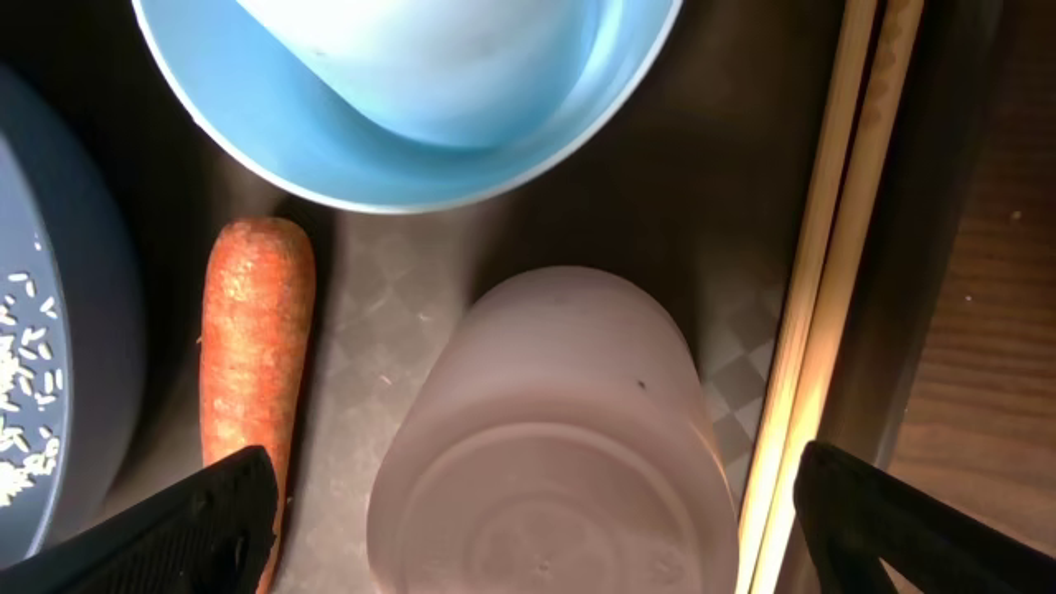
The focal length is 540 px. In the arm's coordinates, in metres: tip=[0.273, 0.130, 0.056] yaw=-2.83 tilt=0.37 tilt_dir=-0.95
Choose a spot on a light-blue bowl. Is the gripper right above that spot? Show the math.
Light-blue bowl: pixel (261, 104)
Where the gripper would land: (522, 491)
Gap right in the picture: about -0.066 m
Gap up in the picture: about 0.077 m
Picture right, in the arm's axes = (cos(yaw), sin(yaw)) = (cos(-2.83), sin(-2.83)) = (-0.952, -0.307)
Picture up, in the arm's axes = (-sin(yaw), cos(yaw)) = (0.307, -0.952)
Move = gap right * picture right + gap up * picture up = -0.066 * (-0.952, -0.307) + 0.077 * (0.307, -0.952) = (0.086, -0.053) m
Target = tip + move = (0.273, 0.130) + (0.086, -0.053) = (0.359, 0.077) m
Length of the move = sqrt(0.086^2 + (-0.053)^2) = 0.101 m
Lined up (within 0.02 m)? 0.101 >= 0.02, so no
